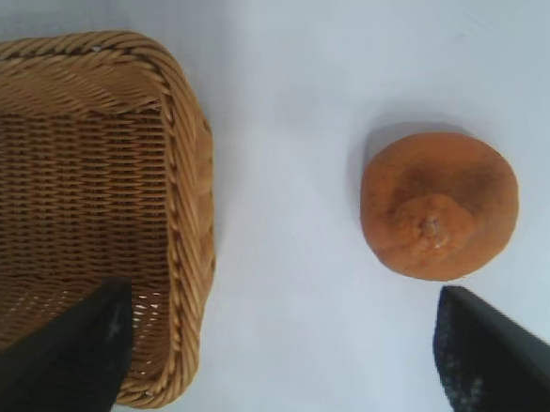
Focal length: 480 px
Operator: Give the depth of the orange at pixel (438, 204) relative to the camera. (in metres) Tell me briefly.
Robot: The range from the camera to the orange at pixel (438, 204) is 0.227 metres.
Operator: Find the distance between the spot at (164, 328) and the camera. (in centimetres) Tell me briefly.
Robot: The estimated depth of the spot at (164, 328) from the camera is 30.1 centimetres.
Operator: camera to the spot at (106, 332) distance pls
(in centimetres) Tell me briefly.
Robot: Seen from the camera, the spot at (106, 332) lies at a depth of 10.6 centimetres.
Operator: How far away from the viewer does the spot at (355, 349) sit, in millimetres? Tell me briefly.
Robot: From the lens, the spot at (355, 349) is about 316 millimetres away.
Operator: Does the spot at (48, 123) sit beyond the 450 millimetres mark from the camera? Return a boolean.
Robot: false
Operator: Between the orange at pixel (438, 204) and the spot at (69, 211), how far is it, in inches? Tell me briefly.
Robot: As the crow flies, the spot at (69, 211) to the orange at pixel (438, 204) is 10.0 inches.
